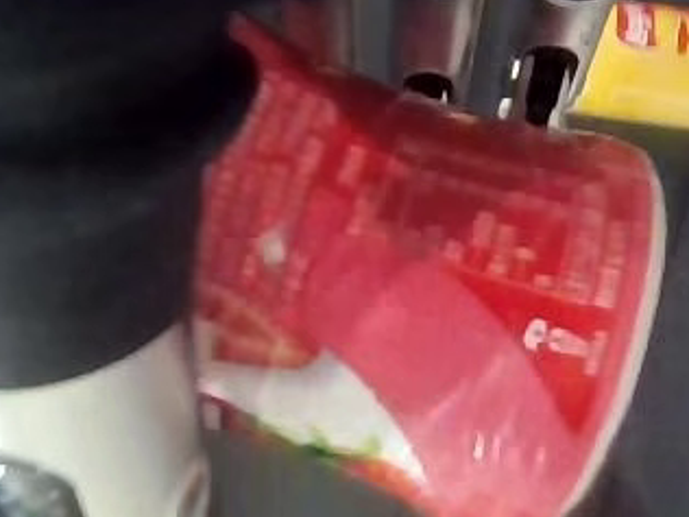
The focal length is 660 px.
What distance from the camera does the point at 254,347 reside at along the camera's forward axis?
3.80 inches

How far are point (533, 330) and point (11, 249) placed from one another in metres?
0.067

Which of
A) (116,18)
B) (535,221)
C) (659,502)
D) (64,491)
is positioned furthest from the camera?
(659,502)

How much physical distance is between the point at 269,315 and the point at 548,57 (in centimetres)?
7.9

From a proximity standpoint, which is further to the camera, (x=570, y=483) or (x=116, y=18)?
(x=570, y=483)

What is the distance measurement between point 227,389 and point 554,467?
0.048 metres

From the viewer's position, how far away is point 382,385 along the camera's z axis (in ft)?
0.308

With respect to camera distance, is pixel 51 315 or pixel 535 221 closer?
pixel 51 315

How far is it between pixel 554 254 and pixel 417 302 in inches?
0.80

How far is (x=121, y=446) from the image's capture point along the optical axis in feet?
0.241

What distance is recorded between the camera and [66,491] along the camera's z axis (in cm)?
7.5

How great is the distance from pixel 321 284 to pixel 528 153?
0.038 metres

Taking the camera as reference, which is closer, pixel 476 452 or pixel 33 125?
pixel 33 125

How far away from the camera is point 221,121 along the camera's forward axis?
0.060m

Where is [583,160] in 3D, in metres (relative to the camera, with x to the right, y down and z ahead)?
(0.037, -0.015, 0.101)

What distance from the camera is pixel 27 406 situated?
0.067 meters

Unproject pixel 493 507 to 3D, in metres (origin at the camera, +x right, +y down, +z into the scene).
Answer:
(0.021, 0.035, 0.095)

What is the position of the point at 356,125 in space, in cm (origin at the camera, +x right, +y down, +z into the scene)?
(0.2, -2.0, 9.9)

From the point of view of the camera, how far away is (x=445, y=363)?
9.3 centimetres

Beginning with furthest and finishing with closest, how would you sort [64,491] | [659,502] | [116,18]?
[659,502] > [64,491] > [116,18]

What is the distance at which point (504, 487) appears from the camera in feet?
0.312

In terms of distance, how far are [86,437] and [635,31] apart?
0.323 meters

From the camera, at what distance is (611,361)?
9.2 centimetres
